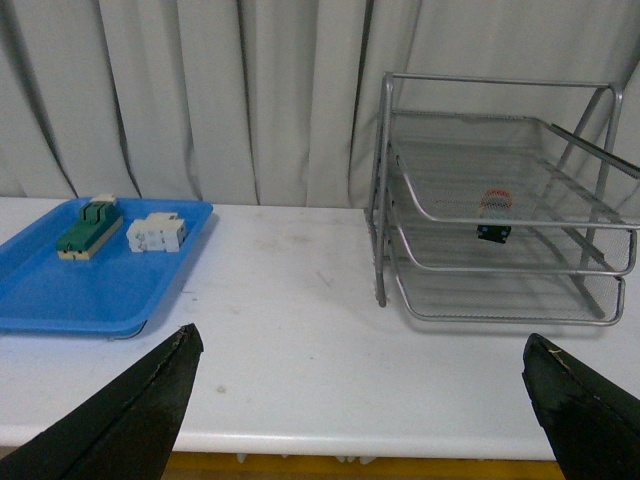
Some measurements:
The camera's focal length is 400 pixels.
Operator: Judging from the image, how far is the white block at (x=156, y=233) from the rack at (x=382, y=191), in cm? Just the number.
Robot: 34.5
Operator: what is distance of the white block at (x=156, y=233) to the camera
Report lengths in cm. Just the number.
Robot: 60.6
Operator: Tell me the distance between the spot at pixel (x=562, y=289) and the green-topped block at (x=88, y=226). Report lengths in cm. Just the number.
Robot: 72.1
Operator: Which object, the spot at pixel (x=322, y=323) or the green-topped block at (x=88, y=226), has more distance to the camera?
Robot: green-topped block at (x=88, y=226)
